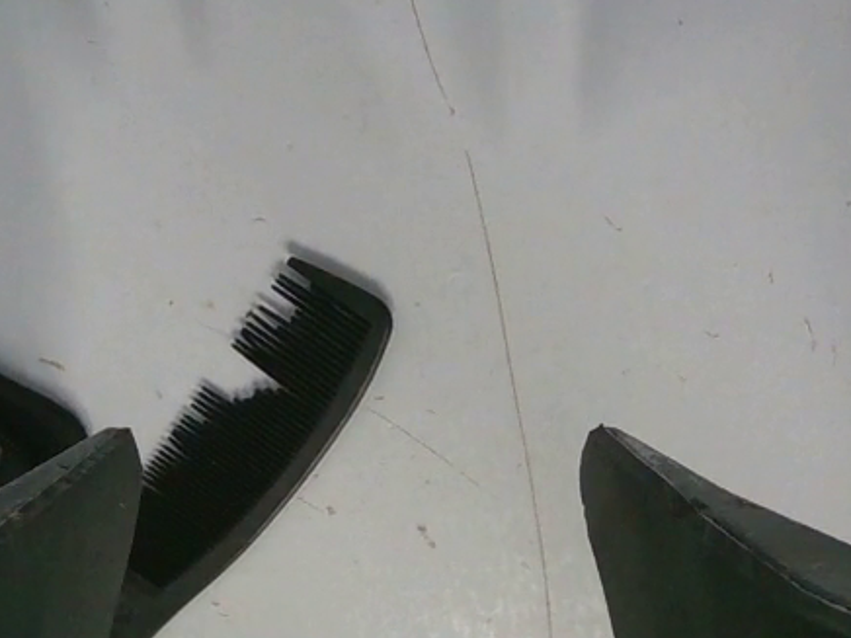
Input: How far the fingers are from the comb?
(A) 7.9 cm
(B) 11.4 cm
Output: A
